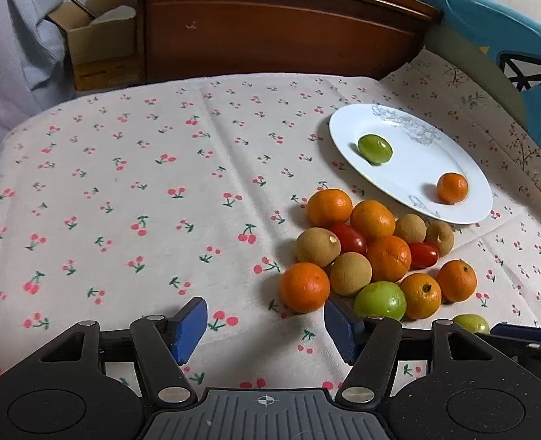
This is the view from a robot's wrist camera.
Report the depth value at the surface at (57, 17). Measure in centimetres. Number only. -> 38.1
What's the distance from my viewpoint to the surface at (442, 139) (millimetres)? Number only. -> 359
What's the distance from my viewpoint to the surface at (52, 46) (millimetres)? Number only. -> 376
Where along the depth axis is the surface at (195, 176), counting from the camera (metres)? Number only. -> 0.249
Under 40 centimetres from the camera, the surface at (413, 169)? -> Yes.
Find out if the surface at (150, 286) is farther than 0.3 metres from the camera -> No.
